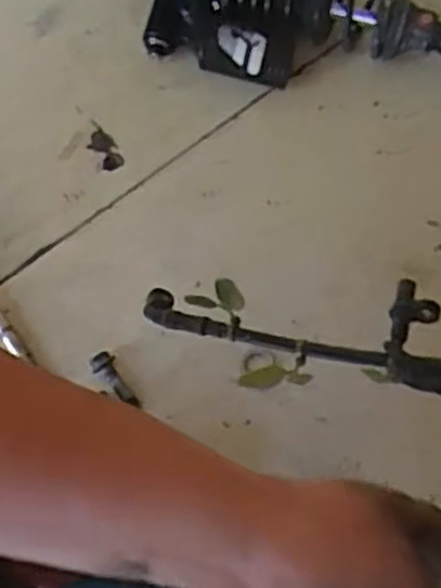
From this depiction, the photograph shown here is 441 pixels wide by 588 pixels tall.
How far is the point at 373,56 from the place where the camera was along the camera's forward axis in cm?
66.2

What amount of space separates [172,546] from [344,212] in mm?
371

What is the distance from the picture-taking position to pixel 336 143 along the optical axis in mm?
653

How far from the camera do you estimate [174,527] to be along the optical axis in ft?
1.07

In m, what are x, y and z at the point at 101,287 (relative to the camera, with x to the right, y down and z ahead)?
(-0.091, -0.005, 0.615)

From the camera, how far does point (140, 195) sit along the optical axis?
2.092 ft

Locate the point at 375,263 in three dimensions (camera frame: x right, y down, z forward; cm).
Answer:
(12.2, -2.4, 62.0)

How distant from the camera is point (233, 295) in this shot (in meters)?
0.41

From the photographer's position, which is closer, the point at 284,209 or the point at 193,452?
the point at 193,452

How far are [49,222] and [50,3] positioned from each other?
20.6 centimetres

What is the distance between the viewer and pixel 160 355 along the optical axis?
0.60 metres

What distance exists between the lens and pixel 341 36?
67.4 centimetres

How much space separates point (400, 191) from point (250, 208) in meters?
0.12

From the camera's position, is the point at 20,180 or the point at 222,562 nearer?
the point at 222,562

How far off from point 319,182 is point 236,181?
6.8 centimetres

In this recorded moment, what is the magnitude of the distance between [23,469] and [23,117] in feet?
1.38

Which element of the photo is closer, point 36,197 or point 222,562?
point 222,562

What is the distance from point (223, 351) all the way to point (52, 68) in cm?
28.7

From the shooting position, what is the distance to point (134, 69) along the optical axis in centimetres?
66.7

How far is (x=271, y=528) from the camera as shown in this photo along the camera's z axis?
331 millimetres

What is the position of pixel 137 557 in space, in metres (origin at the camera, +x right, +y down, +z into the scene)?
(-0.033, 0.106, 0.328)
